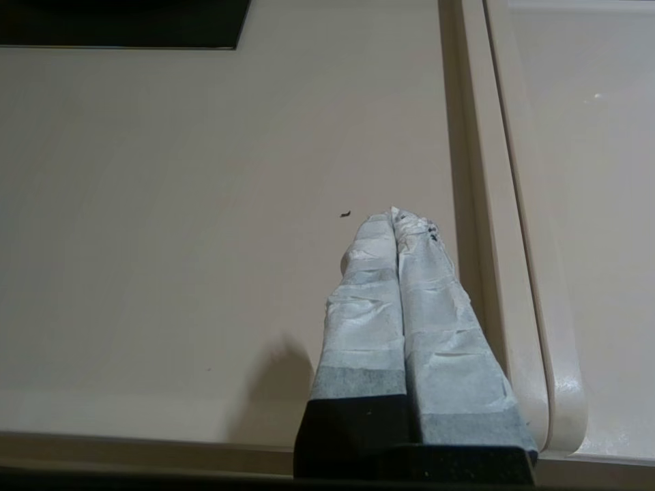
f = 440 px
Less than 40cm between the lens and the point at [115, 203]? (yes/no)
Yes

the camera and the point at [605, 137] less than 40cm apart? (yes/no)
Yes

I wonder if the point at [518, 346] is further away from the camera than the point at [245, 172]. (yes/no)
No

